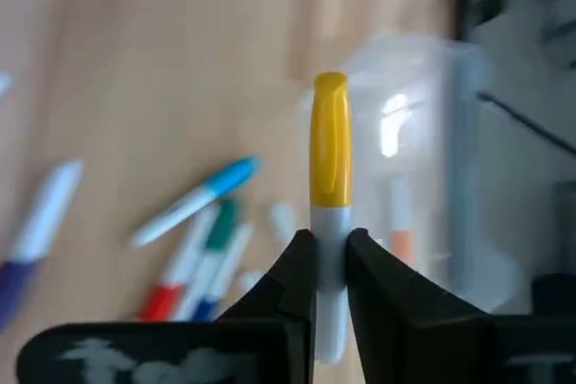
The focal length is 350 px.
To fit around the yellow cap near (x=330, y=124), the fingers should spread 1.2 cm.
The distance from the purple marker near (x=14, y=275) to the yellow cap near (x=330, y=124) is 16.2 cm.
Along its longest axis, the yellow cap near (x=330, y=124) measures 3.9 cm.
